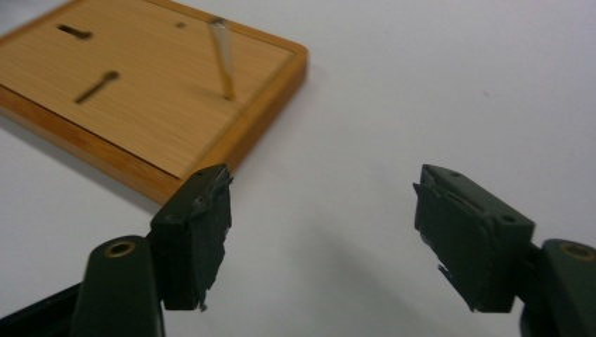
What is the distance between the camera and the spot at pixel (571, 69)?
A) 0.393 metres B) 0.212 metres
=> B
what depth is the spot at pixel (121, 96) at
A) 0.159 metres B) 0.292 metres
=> A
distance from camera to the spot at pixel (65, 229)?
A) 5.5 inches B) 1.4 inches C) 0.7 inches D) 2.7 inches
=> A
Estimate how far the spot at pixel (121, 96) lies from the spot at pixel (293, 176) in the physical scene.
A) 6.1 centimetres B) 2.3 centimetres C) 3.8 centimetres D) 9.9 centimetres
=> D
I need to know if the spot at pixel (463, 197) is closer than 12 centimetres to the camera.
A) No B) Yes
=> B
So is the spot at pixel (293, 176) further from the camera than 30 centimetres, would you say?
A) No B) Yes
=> A
